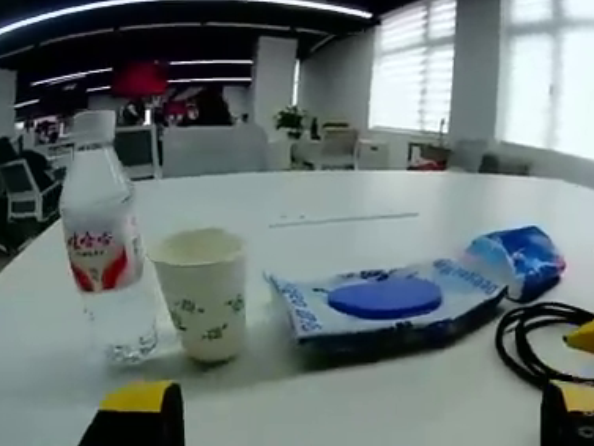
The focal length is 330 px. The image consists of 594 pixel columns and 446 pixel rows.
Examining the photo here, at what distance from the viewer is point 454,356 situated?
0.223 meters

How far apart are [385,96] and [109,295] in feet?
14.606

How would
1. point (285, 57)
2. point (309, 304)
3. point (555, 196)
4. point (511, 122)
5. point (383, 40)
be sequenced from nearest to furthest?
point (309, 304)
point (555, 196)
point (511, 122)
point (383, 40)
point (285, 57)

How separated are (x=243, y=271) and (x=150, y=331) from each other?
91 millimetres

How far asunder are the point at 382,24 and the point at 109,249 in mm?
4880

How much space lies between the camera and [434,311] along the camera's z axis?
0.253 metres

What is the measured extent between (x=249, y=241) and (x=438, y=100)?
11.037 feet

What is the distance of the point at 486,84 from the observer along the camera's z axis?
2.460m

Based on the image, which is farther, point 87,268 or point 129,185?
point 129,185

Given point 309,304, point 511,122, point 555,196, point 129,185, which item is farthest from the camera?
point 511,122

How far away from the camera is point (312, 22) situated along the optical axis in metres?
4.709

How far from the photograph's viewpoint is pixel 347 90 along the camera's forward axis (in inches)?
197.64

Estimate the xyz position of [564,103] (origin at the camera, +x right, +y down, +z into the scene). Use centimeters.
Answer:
(192.3, -93.5, 176.3)

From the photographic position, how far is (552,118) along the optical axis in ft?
6.213

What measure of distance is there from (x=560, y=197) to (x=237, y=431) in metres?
1.155

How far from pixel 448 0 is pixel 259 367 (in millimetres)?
3912

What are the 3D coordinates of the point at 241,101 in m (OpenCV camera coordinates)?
(-1.068, -2.156, 5.721)

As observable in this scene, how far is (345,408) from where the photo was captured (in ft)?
0.609

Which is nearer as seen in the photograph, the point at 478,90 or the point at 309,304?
the point at 309,304

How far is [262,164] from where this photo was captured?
1402mm

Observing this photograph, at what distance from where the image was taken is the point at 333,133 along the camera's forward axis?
3.320 metres

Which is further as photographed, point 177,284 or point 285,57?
point 285,57

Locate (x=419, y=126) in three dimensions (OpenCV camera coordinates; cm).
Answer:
(136.7, -111.6, 352.2)
